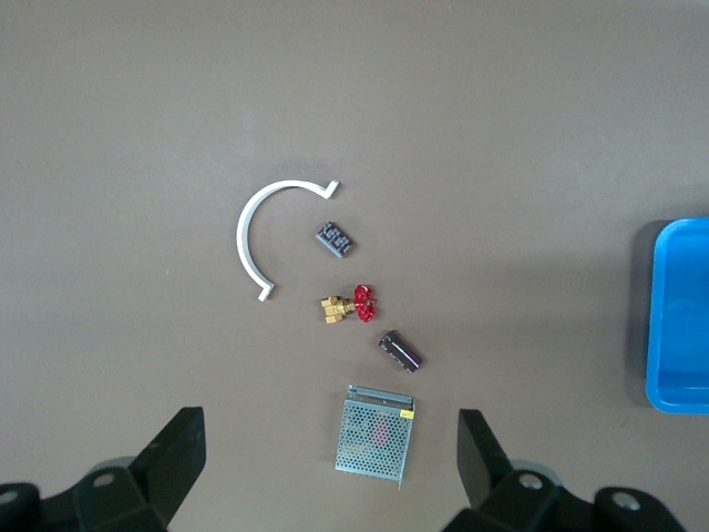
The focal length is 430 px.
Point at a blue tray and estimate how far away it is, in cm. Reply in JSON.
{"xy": [678, 349], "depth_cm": 59.3}
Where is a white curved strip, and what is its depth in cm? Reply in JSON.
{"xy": [245, 221], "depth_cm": 60.8}
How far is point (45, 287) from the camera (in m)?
0.665
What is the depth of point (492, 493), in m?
0.104
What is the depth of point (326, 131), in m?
0.599
